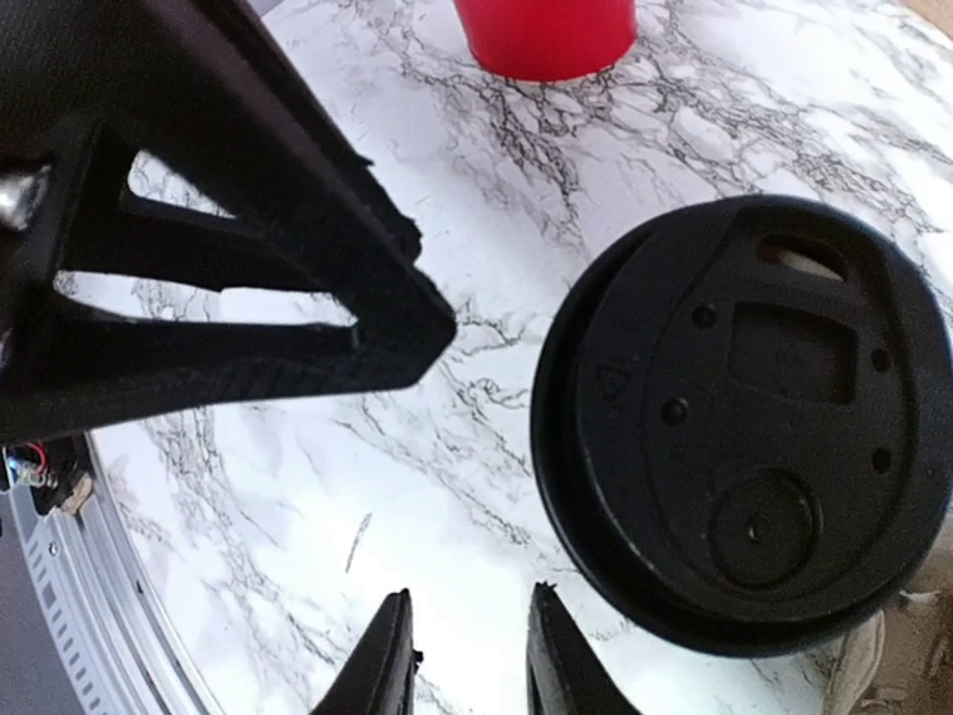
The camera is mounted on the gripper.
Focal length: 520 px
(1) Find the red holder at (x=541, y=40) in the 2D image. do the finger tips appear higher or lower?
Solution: Lower
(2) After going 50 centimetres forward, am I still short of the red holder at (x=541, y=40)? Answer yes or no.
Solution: No
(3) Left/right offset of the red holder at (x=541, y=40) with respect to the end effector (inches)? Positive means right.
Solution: 1.6
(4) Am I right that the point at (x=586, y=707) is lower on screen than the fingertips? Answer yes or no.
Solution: Yes
